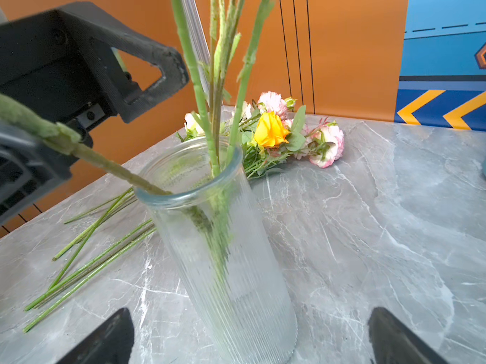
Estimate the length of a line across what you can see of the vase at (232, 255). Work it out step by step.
True size ≈ 20.7 cm
Opposite edges: (176, 146), (286, 362)
Apparent size = √((286 - 176)² + (362 - 146)²) = 242 px
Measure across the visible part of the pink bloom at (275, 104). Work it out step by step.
True size ≈ 6.6 cm
Opposite edges: (259, 99), (287, 109)
Apparent size = √((287 - 259)² + (109 - 99)²) = 30 px
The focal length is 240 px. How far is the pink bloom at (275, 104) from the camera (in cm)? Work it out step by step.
Distance = focal length × true size / apparent size = 240 × 6.6 / 30 = 52.8 cm
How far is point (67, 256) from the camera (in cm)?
42.4
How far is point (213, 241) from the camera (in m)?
0.143
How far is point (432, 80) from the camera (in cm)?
46.4
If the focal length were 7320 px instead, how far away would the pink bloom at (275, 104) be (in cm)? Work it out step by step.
Distance = focal length × true size / apparent size = 7320 × 6.6 / 30 = 1610.4 cm
